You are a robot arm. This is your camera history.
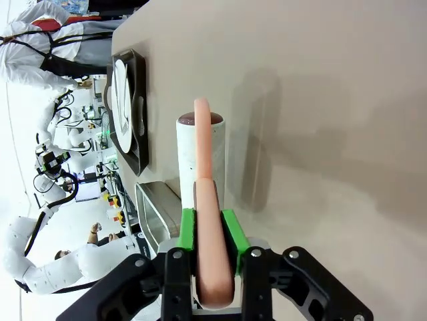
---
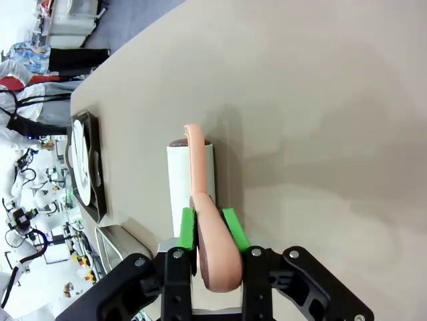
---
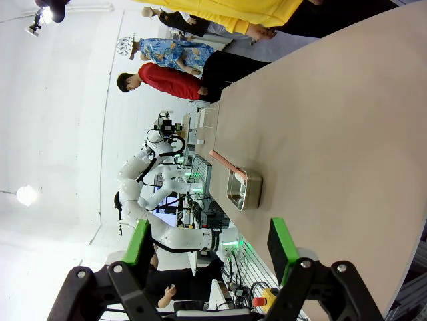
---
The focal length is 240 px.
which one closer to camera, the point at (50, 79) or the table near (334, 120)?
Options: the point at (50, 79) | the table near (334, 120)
the table near (334, 120)
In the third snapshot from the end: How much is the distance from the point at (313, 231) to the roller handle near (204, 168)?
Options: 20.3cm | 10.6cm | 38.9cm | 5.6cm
10.6cm
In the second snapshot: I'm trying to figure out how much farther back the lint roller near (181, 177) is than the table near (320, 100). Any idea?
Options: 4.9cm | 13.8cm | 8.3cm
4.9cm
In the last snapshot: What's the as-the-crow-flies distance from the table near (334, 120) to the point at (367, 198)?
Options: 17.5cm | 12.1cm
17.5cm
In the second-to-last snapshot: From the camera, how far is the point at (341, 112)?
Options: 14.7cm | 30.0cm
14.7cm
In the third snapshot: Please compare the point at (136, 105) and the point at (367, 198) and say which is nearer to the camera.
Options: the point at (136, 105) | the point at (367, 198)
the point at (367, 198)
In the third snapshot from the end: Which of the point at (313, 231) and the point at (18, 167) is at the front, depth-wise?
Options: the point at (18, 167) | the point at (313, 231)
the point at (313, 231)
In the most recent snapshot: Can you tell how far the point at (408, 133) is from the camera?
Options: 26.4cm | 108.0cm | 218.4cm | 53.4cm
26.4cm
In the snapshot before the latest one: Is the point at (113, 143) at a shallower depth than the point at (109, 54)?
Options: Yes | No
Yes
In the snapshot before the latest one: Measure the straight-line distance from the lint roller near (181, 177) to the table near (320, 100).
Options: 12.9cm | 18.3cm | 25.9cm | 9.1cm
12.9cm
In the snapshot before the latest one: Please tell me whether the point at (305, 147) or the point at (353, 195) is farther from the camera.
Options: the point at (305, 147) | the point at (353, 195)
the point at (305, 147)
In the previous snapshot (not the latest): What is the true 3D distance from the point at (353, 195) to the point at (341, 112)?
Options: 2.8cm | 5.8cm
5.8cm
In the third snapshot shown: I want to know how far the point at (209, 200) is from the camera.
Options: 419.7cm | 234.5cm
234.5cm
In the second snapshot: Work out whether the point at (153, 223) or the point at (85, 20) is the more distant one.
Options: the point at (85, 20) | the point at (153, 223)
the point at (85, 20)
